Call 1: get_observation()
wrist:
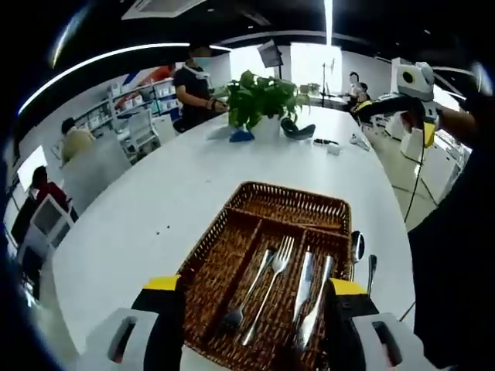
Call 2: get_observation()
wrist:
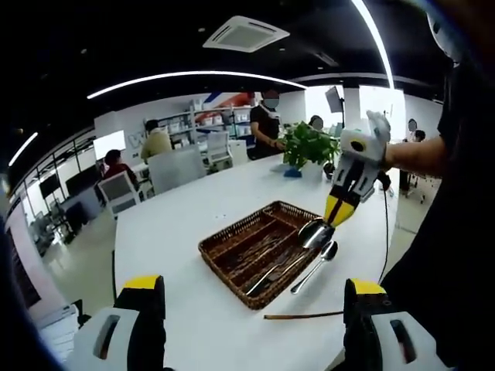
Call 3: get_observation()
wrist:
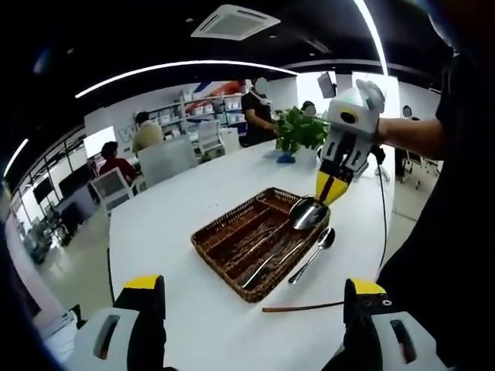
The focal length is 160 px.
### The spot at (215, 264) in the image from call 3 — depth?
0.339 metres.

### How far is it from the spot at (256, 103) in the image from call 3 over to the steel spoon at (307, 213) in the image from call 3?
1.667 metres.

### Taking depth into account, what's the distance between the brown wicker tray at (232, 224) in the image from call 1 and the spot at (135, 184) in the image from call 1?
0.505 metres.

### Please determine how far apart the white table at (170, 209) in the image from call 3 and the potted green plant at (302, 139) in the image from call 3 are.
0.727 metres.

